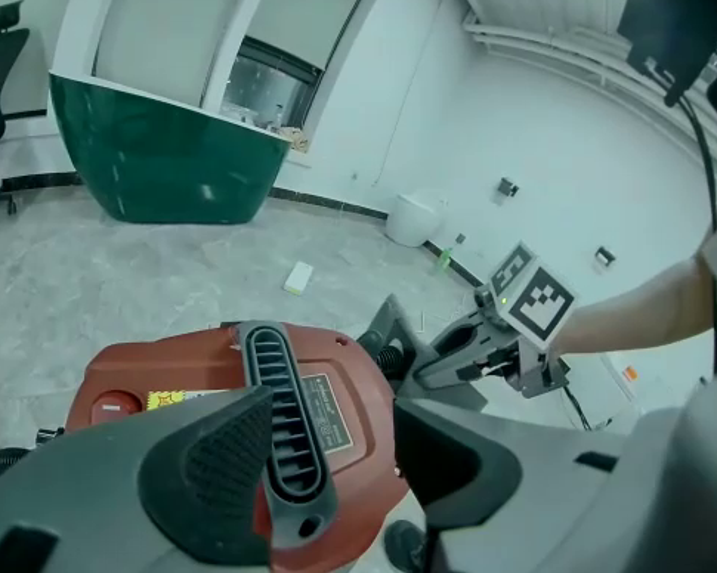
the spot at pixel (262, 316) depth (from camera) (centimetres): 73
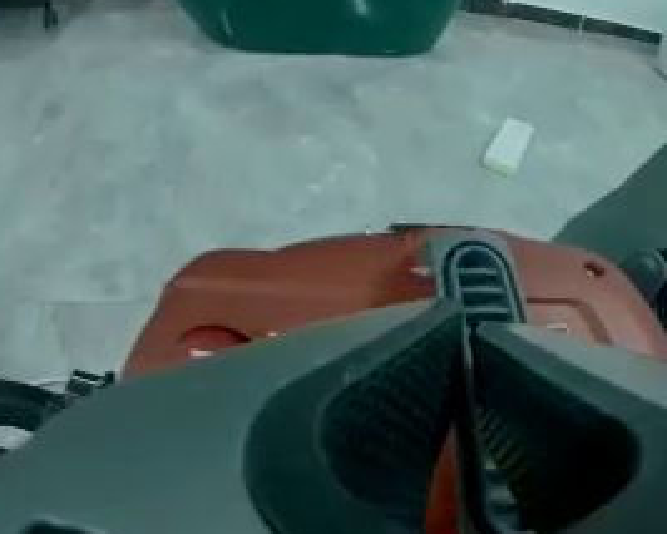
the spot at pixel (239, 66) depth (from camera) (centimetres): 105
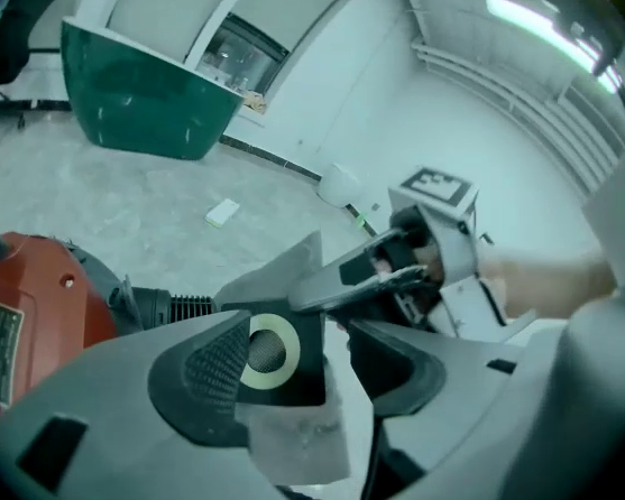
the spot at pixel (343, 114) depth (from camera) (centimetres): 180
